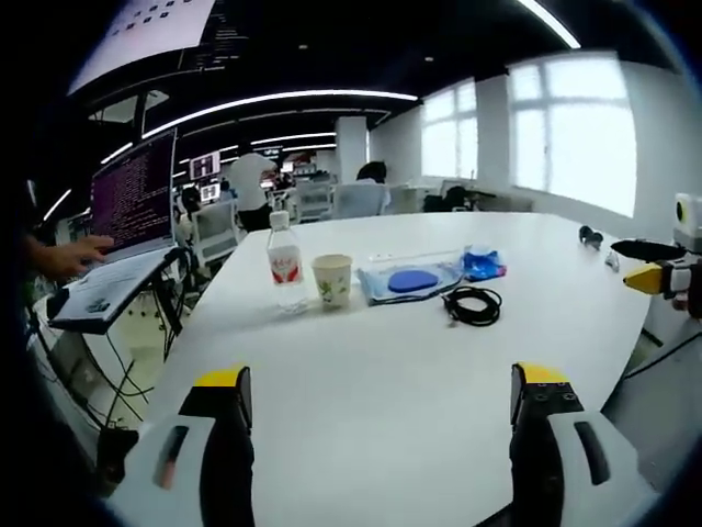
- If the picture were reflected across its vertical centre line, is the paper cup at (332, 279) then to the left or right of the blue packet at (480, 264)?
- Right
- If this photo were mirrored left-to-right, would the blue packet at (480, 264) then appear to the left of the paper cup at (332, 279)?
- Yes
